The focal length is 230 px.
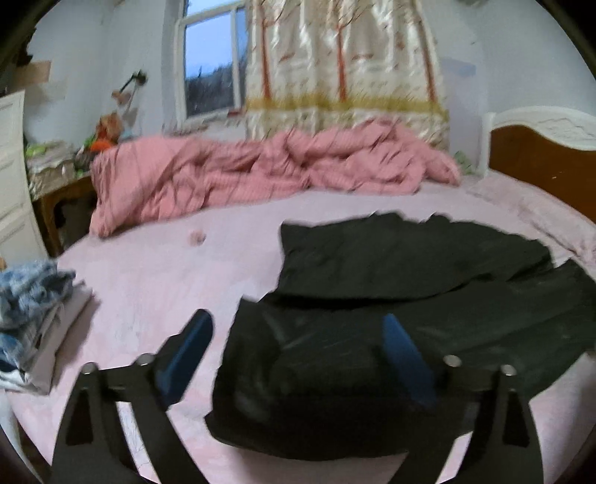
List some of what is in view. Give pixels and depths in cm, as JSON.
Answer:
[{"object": "crumpled pink duvet", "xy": [260, 175], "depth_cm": 73.1}, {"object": "pink bed sheet", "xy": [149, 276], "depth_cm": 35.0}, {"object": "large black jacket", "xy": [391, 298], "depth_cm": 21.5}]

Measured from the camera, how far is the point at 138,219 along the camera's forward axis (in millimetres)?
571

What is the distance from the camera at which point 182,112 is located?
1.324 meters

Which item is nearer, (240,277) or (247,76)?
(240,277)

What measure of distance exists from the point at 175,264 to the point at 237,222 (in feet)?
0.700

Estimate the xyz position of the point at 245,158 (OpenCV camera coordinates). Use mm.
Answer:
(-178, -315, 743)

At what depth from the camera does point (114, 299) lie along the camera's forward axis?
0.286 metres

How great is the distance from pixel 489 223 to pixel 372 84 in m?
0.938

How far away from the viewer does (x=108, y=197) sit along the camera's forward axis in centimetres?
48.0

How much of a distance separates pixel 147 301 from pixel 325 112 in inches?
48.67

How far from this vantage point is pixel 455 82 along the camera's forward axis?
0.901 metres

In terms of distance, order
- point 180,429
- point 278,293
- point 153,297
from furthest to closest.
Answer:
point 153,297
point 278,293
point 180,429

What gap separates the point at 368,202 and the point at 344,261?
0.385 m

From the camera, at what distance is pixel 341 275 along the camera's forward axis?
0.926 ft

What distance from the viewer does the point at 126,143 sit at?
1.628 feet

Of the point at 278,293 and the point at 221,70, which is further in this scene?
the point at 221,70

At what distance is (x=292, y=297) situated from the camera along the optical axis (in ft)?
0.777

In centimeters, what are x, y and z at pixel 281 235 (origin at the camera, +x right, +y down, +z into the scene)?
(-2.4, -2.1, 36.4)
